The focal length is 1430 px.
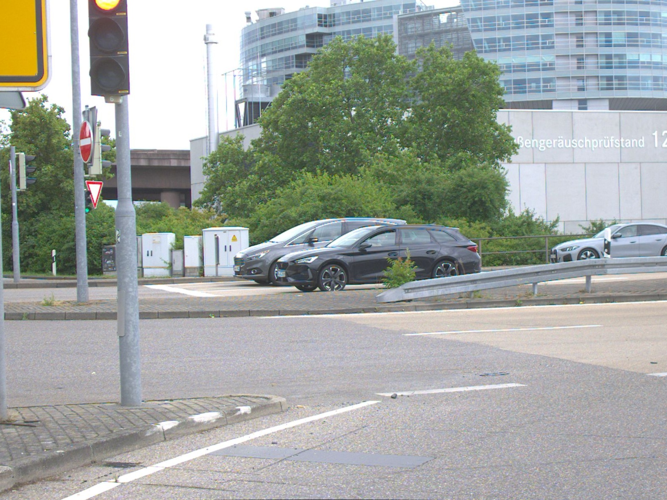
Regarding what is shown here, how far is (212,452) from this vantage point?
948 centimetres

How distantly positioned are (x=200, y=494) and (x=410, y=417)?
12.8ft

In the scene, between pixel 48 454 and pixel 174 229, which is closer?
pixel 48 454

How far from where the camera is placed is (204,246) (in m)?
51.3

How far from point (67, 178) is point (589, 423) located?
1871 inches

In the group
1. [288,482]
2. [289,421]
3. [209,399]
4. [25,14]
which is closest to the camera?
[288,482]

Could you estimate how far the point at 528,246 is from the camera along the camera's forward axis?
2015 inches

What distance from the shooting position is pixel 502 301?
25.3 meters

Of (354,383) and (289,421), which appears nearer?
(289,421)

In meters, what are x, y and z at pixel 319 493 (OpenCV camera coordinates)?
(-0.08, 1.35, 8.01)

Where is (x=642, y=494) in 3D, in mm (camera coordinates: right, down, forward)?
(1728, 1360, 8033)

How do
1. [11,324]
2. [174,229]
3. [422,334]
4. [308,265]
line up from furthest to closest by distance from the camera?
[174,229]
[308,265]
[11,324]
[422,334]

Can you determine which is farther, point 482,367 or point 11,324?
point 11,324

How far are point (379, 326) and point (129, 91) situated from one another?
435 inches

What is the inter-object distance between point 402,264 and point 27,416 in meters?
15.0

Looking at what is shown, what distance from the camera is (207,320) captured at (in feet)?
75.4

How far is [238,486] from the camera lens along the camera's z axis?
8181mm

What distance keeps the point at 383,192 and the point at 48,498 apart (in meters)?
44.6

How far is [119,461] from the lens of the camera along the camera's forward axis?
9072 millimetres

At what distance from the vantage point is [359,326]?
69.0 ft

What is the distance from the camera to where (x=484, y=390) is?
13333 millimetres

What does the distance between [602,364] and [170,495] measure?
28.0 ft

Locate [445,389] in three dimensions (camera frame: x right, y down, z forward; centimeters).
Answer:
(106, 131, 1350)
